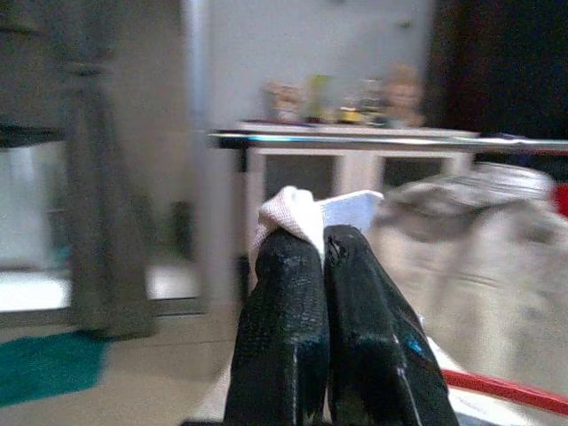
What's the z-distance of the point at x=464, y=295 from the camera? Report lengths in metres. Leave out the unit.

0.523

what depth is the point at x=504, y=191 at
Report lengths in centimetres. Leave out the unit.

50.2

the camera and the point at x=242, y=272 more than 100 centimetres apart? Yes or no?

No

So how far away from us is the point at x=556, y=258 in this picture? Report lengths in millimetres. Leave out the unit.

502

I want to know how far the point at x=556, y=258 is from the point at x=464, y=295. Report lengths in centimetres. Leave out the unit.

13.3

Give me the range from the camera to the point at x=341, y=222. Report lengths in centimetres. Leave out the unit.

7.9

